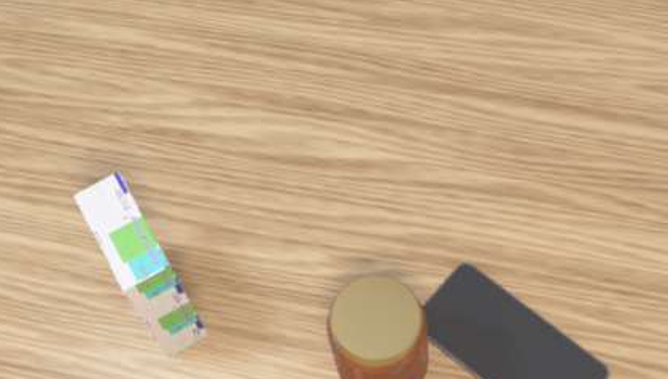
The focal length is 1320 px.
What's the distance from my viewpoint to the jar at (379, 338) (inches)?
39.4 in

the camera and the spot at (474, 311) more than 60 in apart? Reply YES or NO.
NO

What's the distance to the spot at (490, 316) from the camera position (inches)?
44.0 in

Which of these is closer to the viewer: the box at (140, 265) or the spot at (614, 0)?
the box at (140, 265)

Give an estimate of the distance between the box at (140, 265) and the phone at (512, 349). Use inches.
12.9 in

